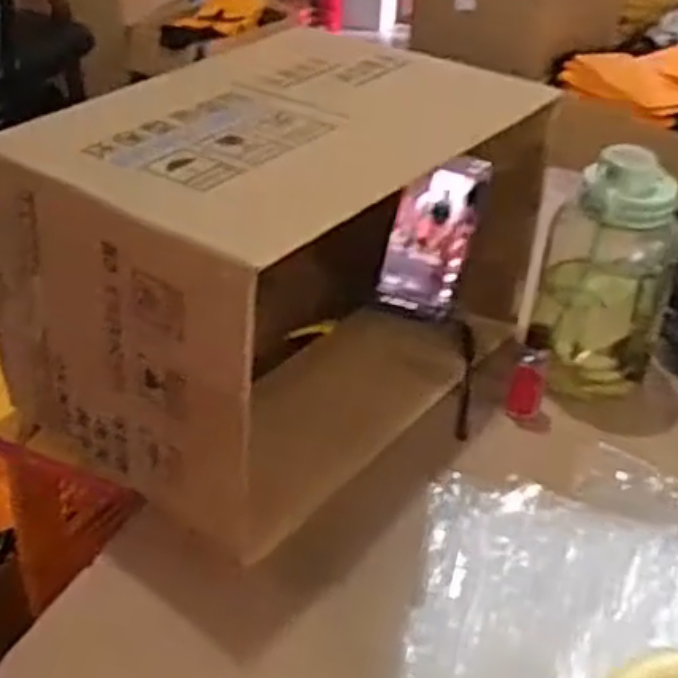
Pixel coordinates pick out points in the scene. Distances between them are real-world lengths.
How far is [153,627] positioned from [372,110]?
43.1 centimetres

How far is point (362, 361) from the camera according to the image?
0.83 metres

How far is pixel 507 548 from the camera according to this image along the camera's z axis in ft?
2.05

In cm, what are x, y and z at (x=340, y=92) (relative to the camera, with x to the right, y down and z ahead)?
(0.0, -20.8, 76.4)

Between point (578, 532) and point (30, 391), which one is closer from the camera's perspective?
point (578, 532)

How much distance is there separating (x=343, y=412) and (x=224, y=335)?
0.24m

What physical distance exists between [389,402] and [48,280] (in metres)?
0.31

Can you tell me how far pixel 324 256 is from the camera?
85.5 centimetres

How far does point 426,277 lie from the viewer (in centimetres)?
88.0

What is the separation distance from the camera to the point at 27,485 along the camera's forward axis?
96.9 centimetres

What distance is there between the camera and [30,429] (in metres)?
0.78

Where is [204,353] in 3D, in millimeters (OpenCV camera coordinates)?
(-88, 8, 587)

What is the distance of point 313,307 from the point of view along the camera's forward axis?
858 millimetres

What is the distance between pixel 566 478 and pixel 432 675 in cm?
24.6

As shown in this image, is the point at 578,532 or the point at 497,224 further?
the point at 497,224

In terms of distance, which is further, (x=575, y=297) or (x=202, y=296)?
(x=575, y=297)

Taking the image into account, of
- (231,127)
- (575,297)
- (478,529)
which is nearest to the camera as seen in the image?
(478,529)

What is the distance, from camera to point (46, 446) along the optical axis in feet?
2.59

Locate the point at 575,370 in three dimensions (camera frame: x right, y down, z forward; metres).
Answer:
(0.203, 0.025, 0.827)

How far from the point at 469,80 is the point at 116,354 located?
400mm

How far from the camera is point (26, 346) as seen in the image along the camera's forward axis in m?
0.74

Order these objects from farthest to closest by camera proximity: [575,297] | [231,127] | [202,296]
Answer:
[575,297] → [231,127] → [202,296]

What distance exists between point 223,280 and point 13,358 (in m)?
0.30
